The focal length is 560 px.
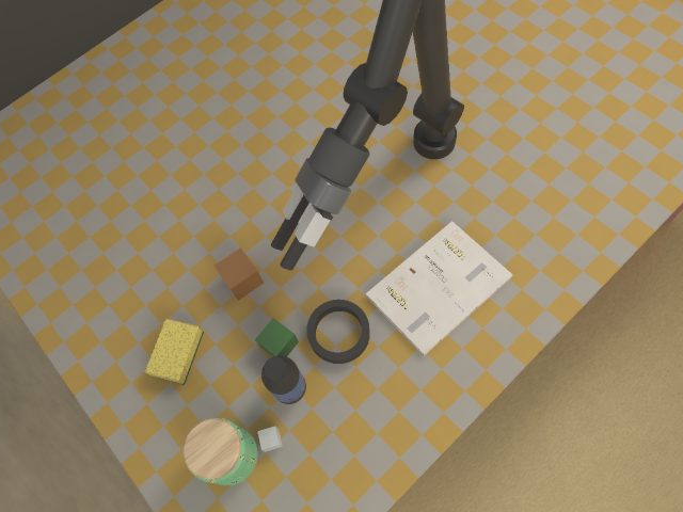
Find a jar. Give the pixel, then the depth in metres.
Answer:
(220, 451), 0.737 metres

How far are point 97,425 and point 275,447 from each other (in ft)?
0.958

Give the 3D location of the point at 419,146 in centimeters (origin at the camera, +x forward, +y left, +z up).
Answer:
(101.4, -14.2, 19.8)

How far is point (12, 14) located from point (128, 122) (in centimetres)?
28.6

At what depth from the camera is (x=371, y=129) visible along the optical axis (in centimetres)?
75.8

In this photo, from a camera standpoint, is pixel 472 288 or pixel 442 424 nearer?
pixel 442 424

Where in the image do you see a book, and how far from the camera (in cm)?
[438,287], 91.3 cm

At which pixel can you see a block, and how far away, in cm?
(276, 339), 86.2 cm

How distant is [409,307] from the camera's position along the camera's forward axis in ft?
2.959

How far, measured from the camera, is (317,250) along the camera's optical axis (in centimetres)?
97.2

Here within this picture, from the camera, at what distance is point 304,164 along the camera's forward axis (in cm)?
80.4

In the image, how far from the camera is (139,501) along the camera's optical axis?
1.352 m

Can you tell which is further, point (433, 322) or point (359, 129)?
point (433, 322)

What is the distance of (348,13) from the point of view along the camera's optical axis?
120.6cm

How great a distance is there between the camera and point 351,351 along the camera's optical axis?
34.14 inches

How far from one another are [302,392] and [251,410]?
0.088 m

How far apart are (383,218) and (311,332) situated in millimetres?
248

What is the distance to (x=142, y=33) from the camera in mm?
1230

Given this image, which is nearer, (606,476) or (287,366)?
(287,366)

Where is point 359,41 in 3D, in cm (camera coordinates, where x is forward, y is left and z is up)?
(117.0, -3.7, 45.1)
